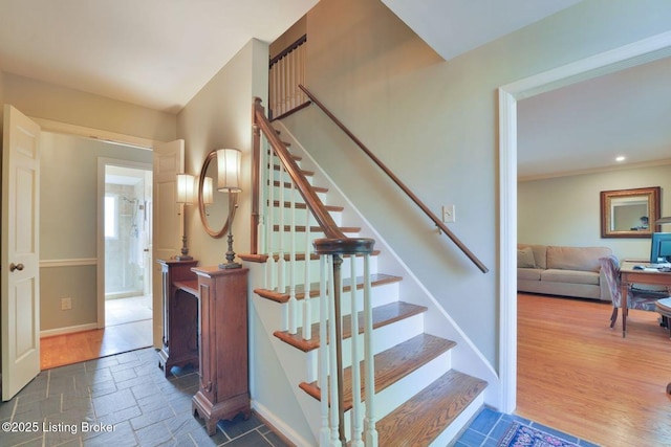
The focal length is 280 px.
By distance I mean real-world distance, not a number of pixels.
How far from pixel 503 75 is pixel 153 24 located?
7.83 feet

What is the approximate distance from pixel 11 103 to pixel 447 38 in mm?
3668

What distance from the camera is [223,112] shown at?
2.46 meters

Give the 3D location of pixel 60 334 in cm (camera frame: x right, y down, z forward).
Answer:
(-340, 137, 351)

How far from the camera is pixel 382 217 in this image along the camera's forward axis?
256 cm

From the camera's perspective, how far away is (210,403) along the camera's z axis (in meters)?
1.78

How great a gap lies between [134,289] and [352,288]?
6168 millimetres

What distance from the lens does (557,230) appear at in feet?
20.2

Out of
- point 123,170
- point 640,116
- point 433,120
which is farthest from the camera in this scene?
point 123,170

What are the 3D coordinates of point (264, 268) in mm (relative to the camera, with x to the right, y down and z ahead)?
(-458, 292, 1835)

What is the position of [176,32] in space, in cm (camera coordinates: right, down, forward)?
(-114, -137, 204)

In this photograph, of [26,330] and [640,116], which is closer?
[26,330]

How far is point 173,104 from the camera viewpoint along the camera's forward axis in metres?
3.10

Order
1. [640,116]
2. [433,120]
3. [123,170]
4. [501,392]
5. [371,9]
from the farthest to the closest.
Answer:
[123,170] → [640,116] → [371,9] → [433,120] → [501,392]

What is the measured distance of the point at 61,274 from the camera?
142 inches

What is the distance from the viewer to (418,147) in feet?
7.57

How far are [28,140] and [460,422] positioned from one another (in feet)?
12.7

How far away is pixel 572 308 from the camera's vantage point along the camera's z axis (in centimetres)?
452

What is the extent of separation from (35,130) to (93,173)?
5.13 feet

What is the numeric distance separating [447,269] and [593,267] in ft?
16.3

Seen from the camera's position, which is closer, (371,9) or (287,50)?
(371,9)

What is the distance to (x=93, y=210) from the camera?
3857 mm
